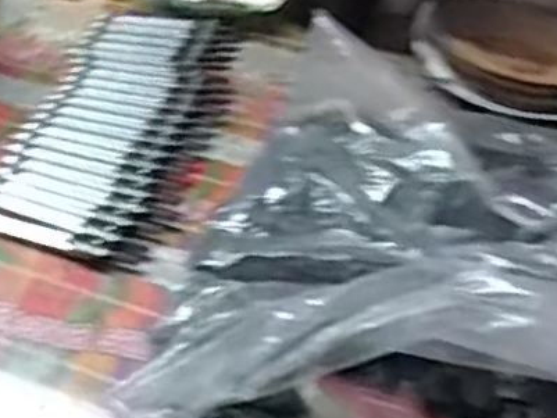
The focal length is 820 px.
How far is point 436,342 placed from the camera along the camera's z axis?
40.2 centimetres

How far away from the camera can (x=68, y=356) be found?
0.39 meters

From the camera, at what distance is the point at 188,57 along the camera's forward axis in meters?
0.59

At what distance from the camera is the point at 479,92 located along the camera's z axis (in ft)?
1.99

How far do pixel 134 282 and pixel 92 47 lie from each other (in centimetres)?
22.4

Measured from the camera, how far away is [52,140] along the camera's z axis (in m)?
0.51

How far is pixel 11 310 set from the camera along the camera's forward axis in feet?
1.33

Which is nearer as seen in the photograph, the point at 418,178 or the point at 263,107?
the point at 418,178

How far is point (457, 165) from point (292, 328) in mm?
156

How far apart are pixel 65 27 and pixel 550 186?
0.36m

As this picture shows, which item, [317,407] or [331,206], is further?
[331,206]

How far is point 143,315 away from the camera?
0.42 meters

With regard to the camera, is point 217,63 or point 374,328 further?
point 217,63

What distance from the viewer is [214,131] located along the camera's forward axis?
0.54m

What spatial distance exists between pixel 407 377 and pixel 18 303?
0.635 feet

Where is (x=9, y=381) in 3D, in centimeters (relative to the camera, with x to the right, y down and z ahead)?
(-12.6, 8.2, 37.4)

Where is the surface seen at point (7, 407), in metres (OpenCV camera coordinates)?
(-0.123, 0.092, 0.362)

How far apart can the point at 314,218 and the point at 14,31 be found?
288 millimetres

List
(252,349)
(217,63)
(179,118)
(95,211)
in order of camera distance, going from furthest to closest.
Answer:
(217,63)
(179,118)
(95,211)
(252,349)

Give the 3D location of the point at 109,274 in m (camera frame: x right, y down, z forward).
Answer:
(-0.091, 0.035, 0.436)

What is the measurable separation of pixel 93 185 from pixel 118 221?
3.0cm

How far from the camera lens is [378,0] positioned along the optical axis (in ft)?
2.15

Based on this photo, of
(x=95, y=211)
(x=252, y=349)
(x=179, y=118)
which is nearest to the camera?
(x=252, y=349)
